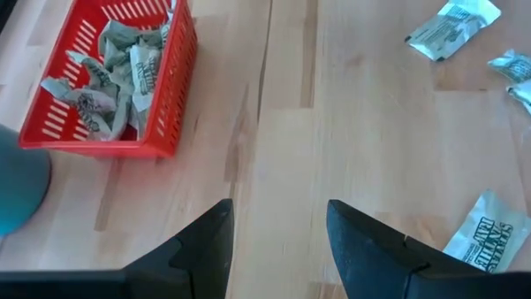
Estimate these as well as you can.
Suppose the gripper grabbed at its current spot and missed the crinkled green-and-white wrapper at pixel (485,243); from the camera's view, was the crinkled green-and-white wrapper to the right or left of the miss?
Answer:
right
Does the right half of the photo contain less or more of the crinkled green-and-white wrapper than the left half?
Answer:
more
